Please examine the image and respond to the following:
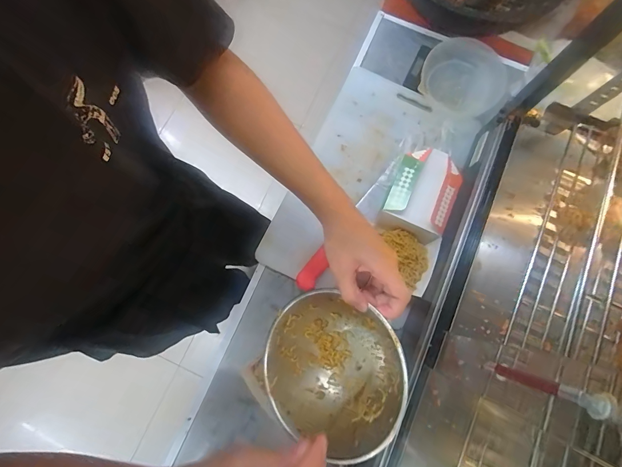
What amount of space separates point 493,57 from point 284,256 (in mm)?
565

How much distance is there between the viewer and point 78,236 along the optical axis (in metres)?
0.299

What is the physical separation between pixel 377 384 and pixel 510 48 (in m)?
0.739

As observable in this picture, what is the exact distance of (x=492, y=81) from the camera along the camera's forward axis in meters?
0.626

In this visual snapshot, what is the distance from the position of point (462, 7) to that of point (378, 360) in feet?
2.164

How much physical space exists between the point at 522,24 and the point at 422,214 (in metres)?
0.473

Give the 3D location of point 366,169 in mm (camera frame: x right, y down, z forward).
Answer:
(105, -121, 615)

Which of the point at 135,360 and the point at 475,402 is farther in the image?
the point at 135,360

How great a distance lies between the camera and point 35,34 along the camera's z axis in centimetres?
20.4

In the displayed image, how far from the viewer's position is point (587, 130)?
1.512 feet

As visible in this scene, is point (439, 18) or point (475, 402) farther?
point (439, 18)

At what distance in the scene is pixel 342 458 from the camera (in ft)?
1.171

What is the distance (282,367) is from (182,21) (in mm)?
417

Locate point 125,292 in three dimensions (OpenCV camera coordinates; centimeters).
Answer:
(-22.3, 7.0, 38.8)

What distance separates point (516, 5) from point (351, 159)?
1.479 ft

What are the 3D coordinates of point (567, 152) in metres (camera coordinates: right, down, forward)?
(0.388, -0.122, 0.488)

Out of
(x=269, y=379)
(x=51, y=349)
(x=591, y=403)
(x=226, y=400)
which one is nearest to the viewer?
(x=591, y=403)

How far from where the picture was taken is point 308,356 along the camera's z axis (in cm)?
47.5

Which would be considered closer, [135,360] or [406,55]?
[406,55]

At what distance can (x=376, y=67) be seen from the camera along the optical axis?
67.5 centimetres

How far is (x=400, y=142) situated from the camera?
62.0 cm

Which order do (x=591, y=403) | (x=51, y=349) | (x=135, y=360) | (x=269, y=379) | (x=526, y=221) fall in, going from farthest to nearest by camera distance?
1. (x=135, y=360)
2. (x=526, y=221)
3. (x=269, y=379)
4. (x=51, y=349)
5. (x=591, y=403)

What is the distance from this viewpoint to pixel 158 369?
129.2cm
